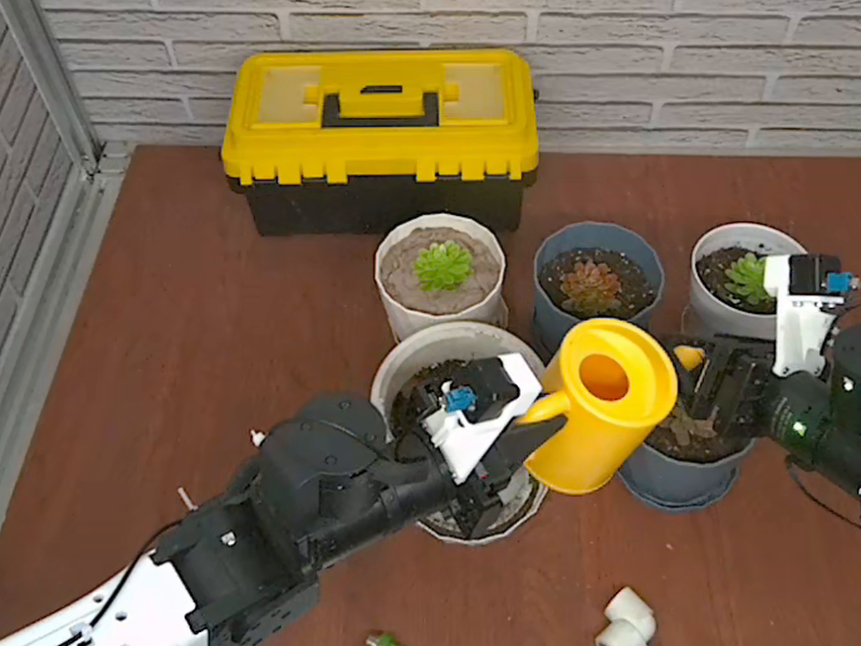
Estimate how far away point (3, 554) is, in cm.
89.3
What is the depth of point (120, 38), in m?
1.12
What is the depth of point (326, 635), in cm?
84.1
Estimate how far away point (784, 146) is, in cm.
126.4
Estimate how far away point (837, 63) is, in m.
1.16
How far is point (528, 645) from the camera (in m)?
0.84
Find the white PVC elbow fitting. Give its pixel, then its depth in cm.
(630, 625), 82.1 cm
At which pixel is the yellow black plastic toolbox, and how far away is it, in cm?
(319, 142), 101.7 cm
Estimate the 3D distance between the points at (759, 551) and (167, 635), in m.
0.60
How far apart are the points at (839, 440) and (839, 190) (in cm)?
67.2
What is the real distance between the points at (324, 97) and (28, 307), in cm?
45.5
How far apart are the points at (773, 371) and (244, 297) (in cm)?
65.3
